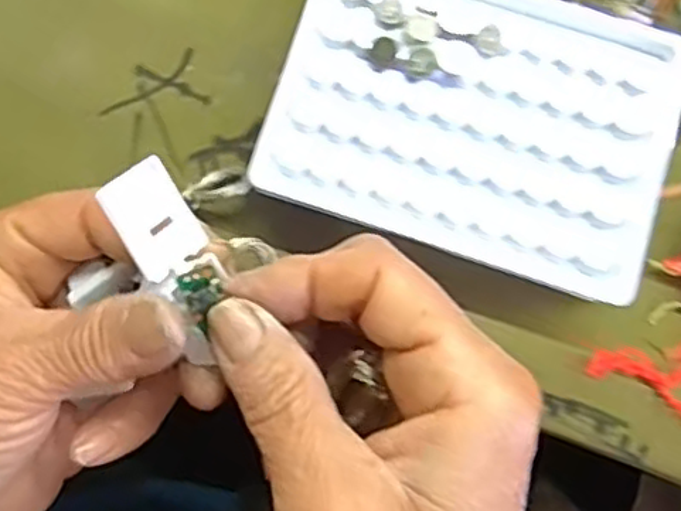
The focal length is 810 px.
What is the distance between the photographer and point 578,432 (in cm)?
28.9

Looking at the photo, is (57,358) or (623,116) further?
(623,116)

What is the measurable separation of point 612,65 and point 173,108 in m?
0.158

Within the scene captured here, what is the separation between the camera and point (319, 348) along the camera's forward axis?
0.222 m

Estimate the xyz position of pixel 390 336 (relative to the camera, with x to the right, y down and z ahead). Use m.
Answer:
(0.012, 0.019, 0.196)

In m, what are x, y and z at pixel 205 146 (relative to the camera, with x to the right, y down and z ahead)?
(-0.050, -0.040, 0.292)

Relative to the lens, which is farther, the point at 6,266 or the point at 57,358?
the point at 6,266

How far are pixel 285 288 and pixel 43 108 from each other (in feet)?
0.472

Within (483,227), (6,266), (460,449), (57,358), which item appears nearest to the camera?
(460,449)

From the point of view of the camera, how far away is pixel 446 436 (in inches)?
7.30

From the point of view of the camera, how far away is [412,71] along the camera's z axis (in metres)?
0.270

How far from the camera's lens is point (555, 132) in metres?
0.274

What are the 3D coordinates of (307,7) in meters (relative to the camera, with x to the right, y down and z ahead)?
(-0.011, -0.086, 0.271)

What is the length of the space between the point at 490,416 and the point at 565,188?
4.49 inches

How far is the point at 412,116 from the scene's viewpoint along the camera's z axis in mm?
273

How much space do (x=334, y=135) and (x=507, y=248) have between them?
0.226 ft

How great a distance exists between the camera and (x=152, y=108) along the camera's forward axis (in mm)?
293

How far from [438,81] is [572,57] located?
0.157ft

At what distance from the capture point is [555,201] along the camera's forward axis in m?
0.271

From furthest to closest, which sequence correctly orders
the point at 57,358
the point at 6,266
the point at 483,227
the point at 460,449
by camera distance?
the point at 483,227 → the point at 6,266 → the point at 57,358 → the point at 460,449

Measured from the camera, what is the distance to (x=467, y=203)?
270mm

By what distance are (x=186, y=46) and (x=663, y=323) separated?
200 mm

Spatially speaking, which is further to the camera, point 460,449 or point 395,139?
point 395,139
